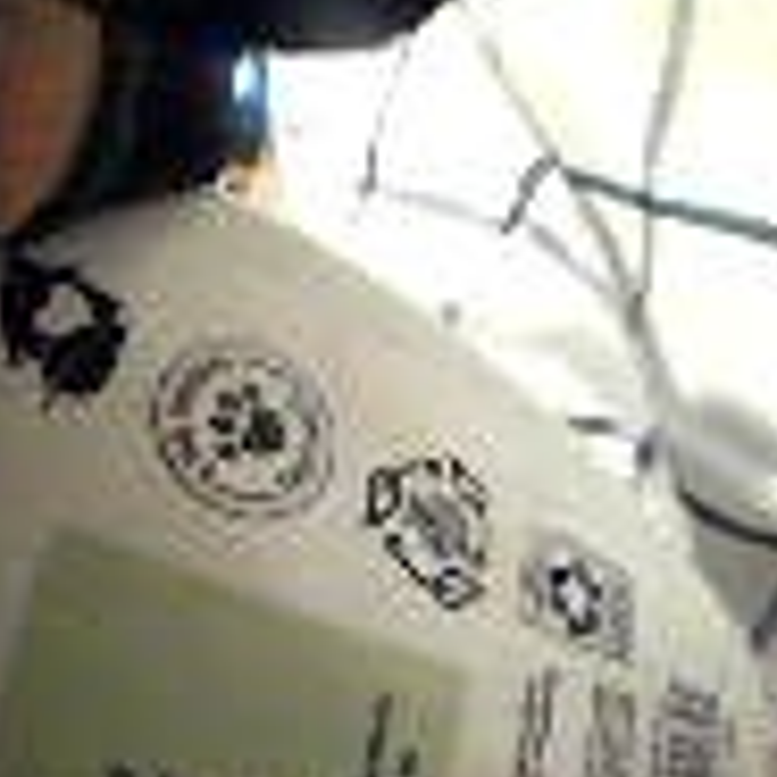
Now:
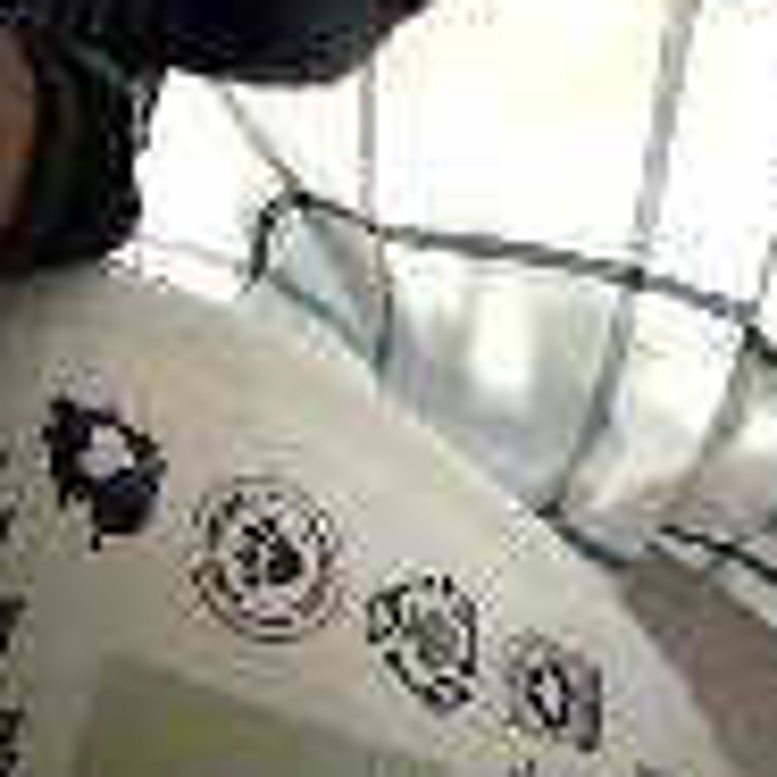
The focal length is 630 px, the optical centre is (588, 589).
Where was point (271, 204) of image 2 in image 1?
[531, 166]
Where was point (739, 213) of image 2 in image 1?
out of view
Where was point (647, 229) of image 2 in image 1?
out of view
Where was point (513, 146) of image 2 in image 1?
out of view
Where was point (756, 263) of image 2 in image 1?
out of view
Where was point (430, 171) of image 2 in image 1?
[731, 149]
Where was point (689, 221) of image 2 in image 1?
out of view
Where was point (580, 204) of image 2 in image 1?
out of view
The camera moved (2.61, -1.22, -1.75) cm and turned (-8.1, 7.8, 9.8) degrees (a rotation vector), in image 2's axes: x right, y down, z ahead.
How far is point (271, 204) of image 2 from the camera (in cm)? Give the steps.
In image 1: (531, 166)
Lens distortion: too large to triangulate
Depth ≈ 11.1 cm
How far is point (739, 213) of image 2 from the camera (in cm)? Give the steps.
In image 1: out of view, so can't triangulate
Depth ≈ 8.3 cm
